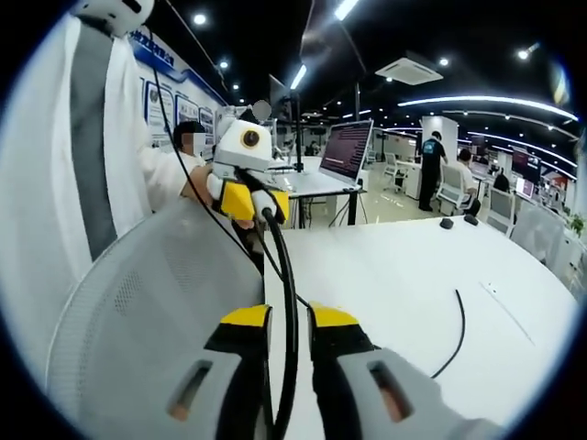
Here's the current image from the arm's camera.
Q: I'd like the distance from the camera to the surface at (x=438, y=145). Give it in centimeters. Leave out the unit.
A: 243.7
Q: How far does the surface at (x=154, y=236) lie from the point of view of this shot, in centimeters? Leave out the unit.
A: 20.6
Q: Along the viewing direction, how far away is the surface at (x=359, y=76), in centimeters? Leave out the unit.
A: 42.0
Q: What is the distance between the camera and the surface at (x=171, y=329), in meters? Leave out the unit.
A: 0.171
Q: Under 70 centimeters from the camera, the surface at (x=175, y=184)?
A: Yes
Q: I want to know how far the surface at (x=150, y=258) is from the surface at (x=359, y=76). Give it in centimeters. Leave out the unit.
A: 63.9
